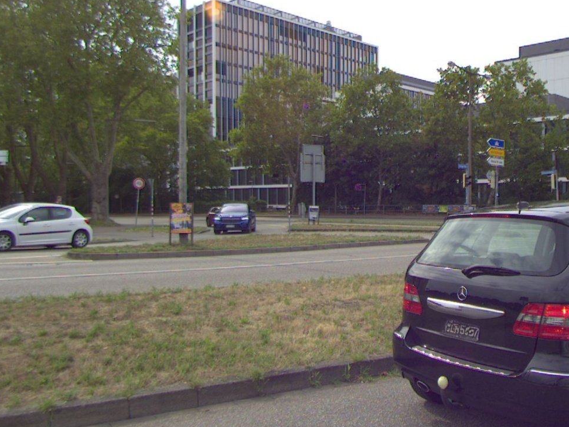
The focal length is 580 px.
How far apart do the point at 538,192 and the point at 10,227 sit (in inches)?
1595

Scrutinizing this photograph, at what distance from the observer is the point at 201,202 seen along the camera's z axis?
7864 cm

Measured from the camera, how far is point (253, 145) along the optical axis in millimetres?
69338

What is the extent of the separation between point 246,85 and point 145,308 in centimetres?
5708

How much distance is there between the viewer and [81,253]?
1545 cm

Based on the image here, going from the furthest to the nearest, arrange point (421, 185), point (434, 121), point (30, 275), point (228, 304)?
point (421, 185) > point (434, 121) > point (30, 275) > point (228, 304)

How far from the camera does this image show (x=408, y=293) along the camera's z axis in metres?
4.27

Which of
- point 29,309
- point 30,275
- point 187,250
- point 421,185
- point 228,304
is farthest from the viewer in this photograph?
point 421,185

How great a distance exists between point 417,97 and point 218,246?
36328mm

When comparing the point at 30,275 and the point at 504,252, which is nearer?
the point at 504,252

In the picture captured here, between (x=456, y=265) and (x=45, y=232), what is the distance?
1830cm

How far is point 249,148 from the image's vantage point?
6616 cm

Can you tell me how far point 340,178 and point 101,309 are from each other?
53.4 meters

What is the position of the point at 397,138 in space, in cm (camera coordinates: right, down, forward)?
(1037, -659, 5171)

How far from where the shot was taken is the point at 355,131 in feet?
188

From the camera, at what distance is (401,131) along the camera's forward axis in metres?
54.8

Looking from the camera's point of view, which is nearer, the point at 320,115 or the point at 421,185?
the point at 421,185

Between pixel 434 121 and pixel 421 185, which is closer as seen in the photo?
pixel 434 121

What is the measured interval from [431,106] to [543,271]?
164 ft

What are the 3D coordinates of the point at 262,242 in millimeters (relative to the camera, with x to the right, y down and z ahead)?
(-581, 836, 17797)

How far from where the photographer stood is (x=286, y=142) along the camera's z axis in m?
64.8

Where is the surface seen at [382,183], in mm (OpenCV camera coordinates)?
(9662, -2800, 55996)

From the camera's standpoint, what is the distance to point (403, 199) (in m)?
55.0
